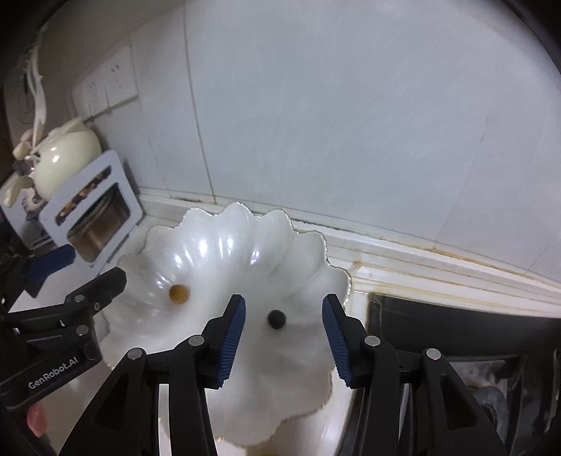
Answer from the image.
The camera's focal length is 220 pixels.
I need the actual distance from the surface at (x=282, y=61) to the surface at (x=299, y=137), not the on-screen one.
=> The vector from the surface at (x=282, y=61) to the surface at (x=299, y=137) has a length of 87 mm.
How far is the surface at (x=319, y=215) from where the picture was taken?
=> From the lens, the surface at (x=319, y=215) is about 288 mm away.
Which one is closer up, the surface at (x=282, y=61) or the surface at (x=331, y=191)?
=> Comparing the surface at (x=282, y=61) with the surface at (x=331, y=191), the nearer to the camera is the surface at (x=282, y=61).
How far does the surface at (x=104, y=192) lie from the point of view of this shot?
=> From the lens, the surface at (x=104, y=192) is about 269 mm away.
